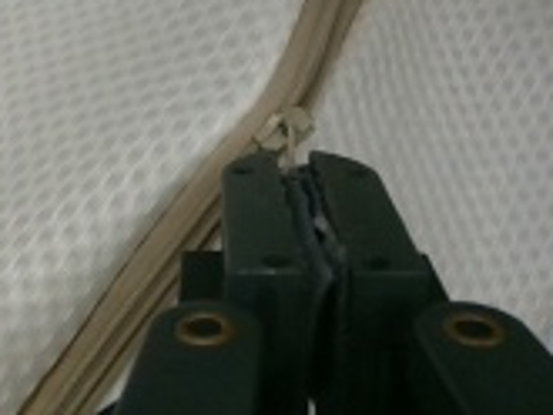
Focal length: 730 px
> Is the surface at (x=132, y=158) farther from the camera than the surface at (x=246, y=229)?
Yes.
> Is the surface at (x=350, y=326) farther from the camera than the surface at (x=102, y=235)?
No.
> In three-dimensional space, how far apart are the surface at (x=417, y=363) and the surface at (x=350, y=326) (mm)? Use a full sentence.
The real-world distance between the surface at (x=417, y=363) and the surface at (x=350, y=326) is approximately 9 mm.
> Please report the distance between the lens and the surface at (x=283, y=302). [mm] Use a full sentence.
Along the camera's viewing axis, the surface at (x=283, y=302) is 77 mm out.
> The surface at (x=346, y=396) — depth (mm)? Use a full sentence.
The surface at (x=346, y=396) appears at a camera distance of 79 mm.
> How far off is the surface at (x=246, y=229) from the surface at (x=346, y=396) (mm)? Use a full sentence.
The estimated distance from the surface at (x=246, y=229) to the surface at (x=346, y=396) is 21 mm.
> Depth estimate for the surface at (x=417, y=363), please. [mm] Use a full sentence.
Relative to the camera, the surface at (x=417, y=363) sits at a depth of 70 mm.
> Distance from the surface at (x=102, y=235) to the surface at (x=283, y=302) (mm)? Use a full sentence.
The distance of the surface at (x=283, y=302) from the surface at (x=102, y=235) is about 54 mm.
